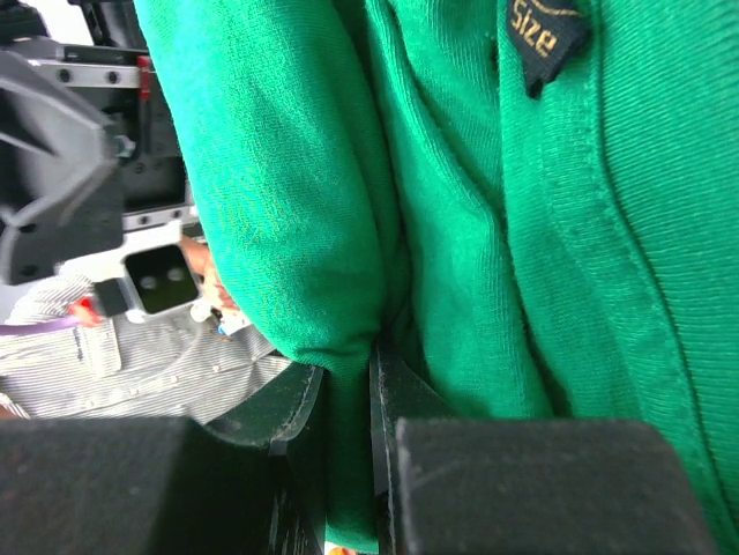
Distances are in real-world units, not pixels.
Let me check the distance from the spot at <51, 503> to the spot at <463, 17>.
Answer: Close to 11.1 centimetres.
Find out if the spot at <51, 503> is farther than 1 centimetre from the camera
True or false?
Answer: true
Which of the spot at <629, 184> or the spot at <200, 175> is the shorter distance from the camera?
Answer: The spot at <629, 184>.
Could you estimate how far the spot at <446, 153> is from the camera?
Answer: The depth is 11.4 centimetres.
